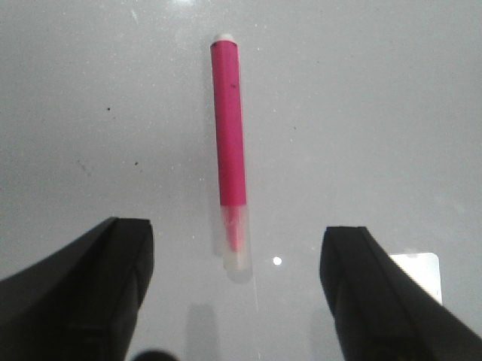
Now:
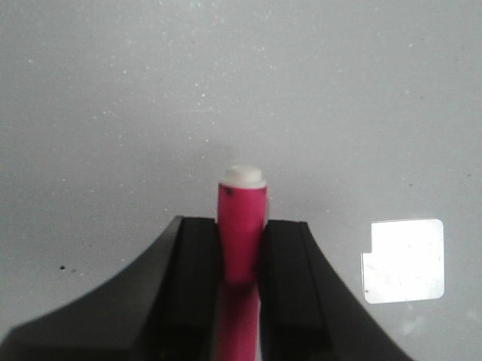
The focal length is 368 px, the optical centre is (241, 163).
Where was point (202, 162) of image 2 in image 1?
[199, 50]
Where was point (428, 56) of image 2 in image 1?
out of view
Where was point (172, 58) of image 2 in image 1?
out of view
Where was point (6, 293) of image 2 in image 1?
[75, 130]
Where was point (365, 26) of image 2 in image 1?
out of view
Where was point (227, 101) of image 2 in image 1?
[215, 15]
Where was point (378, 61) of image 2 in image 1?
out of view
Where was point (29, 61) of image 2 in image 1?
out of view
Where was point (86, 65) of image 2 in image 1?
out of view
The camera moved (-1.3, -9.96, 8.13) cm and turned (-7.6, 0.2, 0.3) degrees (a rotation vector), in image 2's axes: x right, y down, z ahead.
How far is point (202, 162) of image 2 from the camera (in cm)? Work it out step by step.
In image 1: (199, 50)
Lens distortion: small
Without the rotation = (199, 50) rotated by (7.6, -0.2, -0.3) degrees = (195, -6)
Parallax in y = -6 − 162 = -168 px
Pixels from centre = -6 − 163 = -169 px
Depth = (focal length × move down − pixels from centre × move ahead) ÷ parallax = (368 × (-9.96) − (-169) × 8.13) ÷ (-168) = (-3665.28 − (-1373.97)) ÷ (-168) = -2291.31 ÷ (-168) = 13.6 cm
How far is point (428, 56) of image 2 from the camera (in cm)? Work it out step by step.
In image 1: out of view, so can't triangulate
Depth by eye ≈ 13.6 cm
